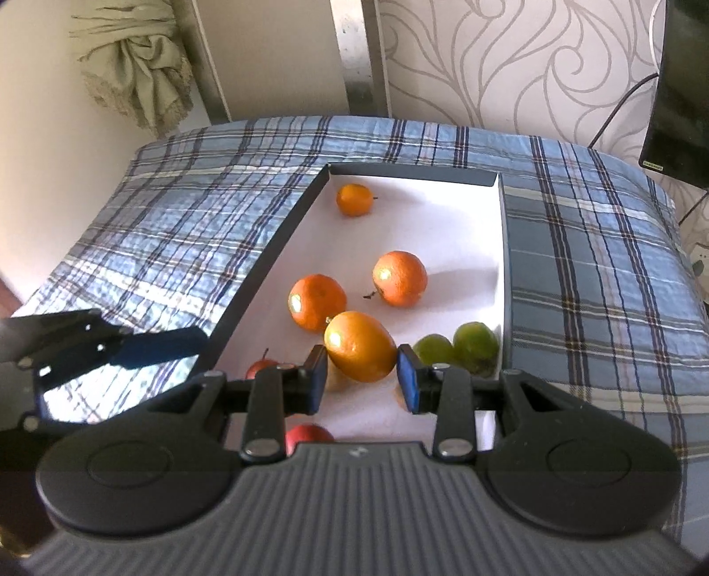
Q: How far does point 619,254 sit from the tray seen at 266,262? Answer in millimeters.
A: ~320 millimeters
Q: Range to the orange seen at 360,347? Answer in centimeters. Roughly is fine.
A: ~13 centimeters
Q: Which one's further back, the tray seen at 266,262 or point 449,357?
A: The tray seen at 266,262
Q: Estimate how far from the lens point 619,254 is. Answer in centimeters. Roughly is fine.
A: ~24 centimeters
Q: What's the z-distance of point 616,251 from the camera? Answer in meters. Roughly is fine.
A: ~0.25 meters
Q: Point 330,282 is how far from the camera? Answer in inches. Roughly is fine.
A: ~9 inches
